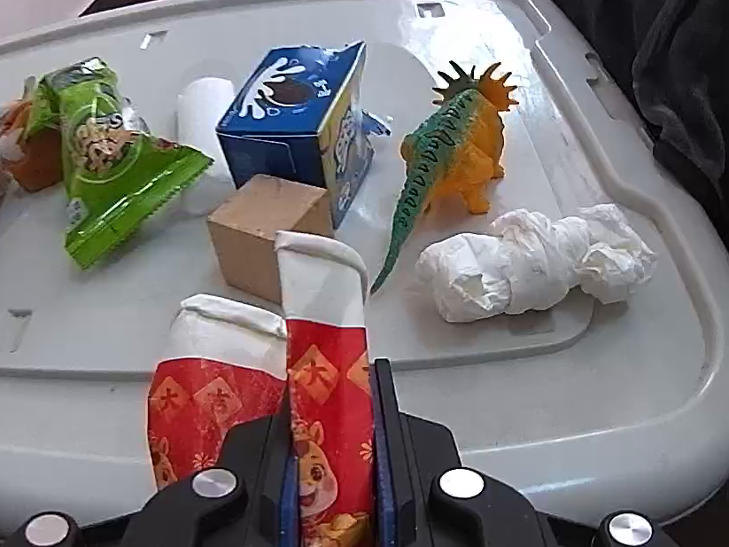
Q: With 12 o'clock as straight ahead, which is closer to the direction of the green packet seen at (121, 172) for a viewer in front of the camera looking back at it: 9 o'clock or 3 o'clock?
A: 3 o'clock.
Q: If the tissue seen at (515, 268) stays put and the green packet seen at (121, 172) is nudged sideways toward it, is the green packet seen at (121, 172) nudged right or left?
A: Right.
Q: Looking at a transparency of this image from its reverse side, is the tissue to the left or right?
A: Left.
